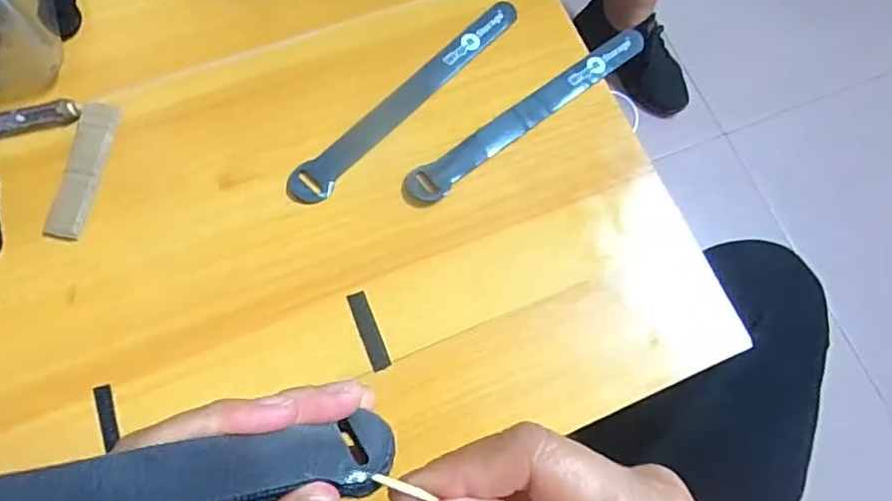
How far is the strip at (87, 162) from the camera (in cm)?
34.3
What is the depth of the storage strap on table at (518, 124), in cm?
37.5
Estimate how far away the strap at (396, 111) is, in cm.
37.4
